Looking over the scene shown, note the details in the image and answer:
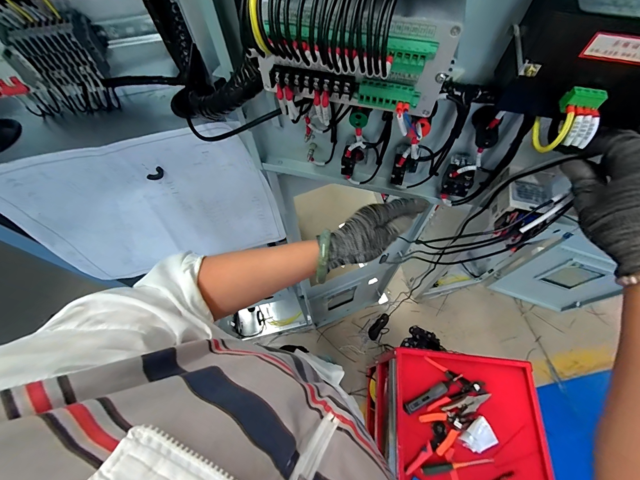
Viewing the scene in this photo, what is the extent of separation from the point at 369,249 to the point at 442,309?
5.661 feet

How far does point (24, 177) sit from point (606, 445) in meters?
0.703

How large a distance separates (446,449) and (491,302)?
3.988 ft

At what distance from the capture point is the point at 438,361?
0.907 m

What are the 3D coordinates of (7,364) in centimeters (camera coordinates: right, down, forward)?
(-18.0, 7.1, 16.2)

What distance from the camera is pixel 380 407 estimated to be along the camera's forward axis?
1.143 m

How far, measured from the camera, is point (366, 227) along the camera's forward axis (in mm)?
344

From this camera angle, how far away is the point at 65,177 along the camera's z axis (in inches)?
16.47

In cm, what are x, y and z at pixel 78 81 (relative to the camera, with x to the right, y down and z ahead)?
(-35.8, -23.5, 41.5)

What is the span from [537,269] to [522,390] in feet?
2.965

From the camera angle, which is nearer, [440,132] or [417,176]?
[440,132]

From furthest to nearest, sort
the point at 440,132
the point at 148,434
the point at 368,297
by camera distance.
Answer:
the point at 368,297 → the point at 440,132 → the point at 148,434

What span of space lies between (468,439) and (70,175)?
43.52 inches

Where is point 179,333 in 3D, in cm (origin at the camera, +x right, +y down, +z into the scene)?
(-12.9, 8.6, 26.0)

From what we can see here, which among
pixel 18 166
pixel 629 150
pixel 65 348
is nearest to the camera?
pixel 65 348

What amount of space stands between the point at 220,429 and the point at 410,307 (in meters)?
1.829

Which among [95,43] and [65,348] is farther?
[95,43]

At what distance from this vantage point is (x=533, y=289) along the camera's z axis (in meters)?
1.596

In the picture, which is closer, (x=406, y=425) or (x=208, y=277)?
(x=208, y=277)

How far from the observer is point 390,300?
1.891 meters

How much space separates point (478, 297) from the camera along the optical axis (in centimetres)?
178.0

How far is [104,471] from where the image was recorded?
0.141 metres

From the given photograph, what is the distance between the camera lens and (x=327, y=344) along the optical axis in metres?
1.769
